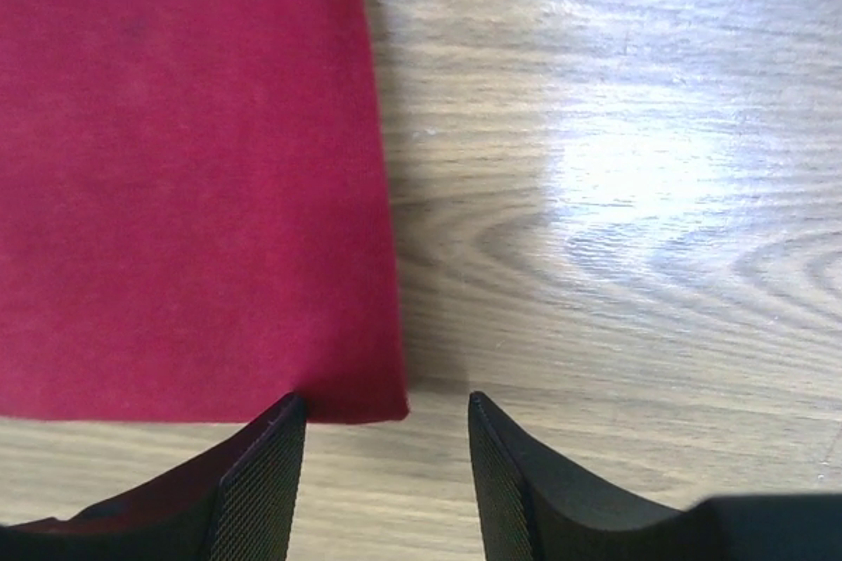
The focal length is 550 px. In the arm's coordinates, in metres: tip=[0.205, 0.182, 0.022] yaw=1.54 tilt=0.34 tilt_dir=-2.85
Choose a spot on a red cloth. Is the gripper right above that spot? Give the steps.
Red cloth: pixel (172, 238)
Where the gripper would land: (386, 393)
Offset right in the picture ≈ -0.050 m
Offset up in the picture ≈ 0.045 m
Picture right, in the arm's axes = (cos(yaw), sin(yaw)) = (cos(1.54), sin(1.54)) = (0.031, 1.000)
Picture up, in the arm's axes = (-sin(yaw), cos(yaw)) = (-1.000, 0.031)
Move = offset right · picture right + offset up · picture up = -0.050 · (0.031, 1.000) + 0.045 · (-1.000, 0.031) = (-0.047, -0.049) m
Target = tip + move = (0.205, 0.182) + (-0.047, -0.049) = (0.158, 0.133) m
Distance to move = √((-0.047)² + (-0.049)²) = 0.068 m
Lined up (within 0.02 m)? 0.068 ≥ 0.02, so no
